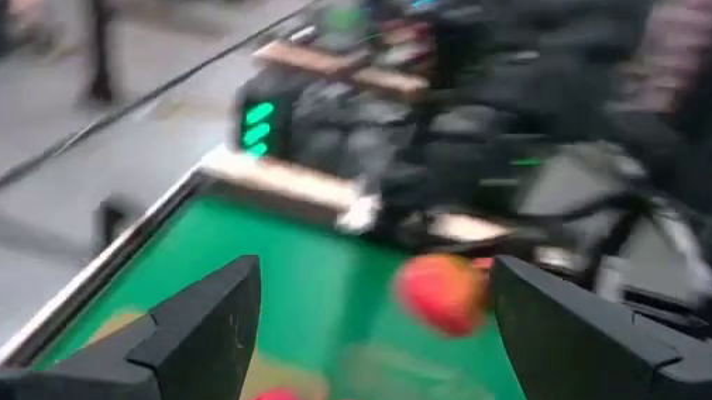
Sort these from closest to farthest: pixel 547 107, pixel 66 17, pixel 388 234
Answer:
1. pixel 547 107
2. pixel 388 234
3. pixel 66 17

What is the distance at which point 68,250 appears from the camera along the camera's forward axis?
182.1 cm

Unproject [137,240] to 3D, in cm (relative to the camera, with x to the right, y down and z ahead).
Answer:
(-33.3, 6.1, 68.3)

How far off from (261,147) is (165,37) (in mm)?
2729

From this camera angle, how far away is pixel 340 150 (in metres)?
2.89

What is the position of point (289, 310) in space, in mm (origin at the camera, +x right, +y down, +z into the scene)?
(-95, 158, 652)

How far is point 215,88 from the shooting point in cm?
363.3

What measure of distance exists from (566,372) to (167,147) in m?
2.90

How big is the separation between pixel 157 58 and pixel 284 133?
2295 mm

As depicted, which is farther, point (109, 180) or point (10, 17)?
point (10, 17)

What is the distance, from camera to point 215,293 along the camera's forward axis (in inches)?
3.21

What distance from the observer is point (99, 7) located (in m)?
2.69

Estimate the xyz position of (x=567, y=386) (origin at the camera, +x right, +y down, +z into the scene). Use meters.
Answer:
(0.036, 0.032, 0.079)

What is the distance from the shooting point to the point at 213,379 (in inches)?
2.97

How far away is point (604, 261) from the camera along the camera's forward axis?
2.550ft

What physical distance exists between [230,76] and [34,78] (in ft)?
4.73

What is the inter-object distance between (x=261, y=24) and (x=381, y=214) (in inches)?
204.99

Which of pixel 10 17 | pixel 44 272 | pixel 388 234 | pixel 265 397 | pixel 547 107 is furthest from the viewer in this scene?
pixel 10 17

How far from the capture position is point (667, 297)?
0.83 m

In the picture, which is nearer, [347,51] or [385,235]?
[385,235]

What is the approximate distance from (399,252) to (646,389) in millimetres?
766

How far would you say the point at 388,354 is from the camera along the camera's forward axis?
49.8 cm

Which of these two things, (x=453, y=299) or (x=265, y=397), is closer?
(x=453, y=299)
